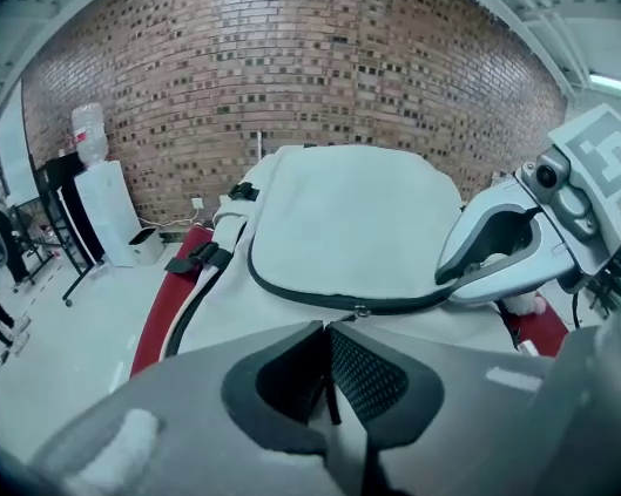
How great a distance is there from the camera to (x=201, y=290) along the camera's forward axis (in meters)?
0.174

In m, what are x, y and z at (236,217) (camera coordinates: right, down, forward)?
(-0.105, -0.042, 0.240)

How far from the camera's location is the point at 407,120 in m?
1.004

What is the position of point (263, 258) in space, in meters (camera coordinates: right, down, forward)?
(-0.049, 0.011, 0.181)

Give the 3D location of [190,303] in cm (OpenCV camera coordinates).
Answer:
(-12.6, 5.9, 16.6)

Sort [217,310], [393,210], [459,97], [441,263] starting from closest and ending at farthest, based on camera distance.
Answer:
[441,263] → [217,310] → [393,210] → [459,97]

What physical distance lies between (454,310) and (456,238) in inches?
2.74

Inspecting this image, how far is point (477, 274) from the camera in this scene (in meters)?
0.097

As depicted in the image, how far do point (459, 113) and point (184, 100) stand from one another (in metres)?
2.085

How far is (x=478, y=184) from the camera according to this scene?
133.0cm

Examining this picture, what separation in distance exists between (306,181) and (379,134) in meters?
1.218

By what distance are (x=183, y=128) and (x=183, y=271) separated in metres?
1.344

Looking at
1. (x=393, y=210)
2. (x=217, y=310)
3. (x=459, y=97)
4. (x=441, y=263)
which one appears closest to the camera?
(x=441, y=263)

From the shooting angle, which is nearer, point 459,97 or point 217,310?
point 217,310

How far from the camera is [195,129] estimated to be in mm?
964

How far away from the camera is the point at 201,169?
1.145 metres

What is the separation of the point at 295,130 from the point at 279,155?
0.965 meters

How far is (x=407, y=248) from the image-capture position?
162 millimetres

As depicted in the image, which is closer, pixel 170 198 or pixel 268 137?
pixel 268 137

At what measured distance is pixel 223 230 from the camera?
0.754ft

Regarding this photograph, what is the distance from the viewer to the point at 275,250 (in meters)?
0.185

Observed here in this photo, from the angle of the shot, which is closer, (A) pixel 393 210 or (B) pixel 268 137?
(A) pixel 393 210

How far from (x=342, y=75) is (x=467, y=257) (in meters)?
1.319
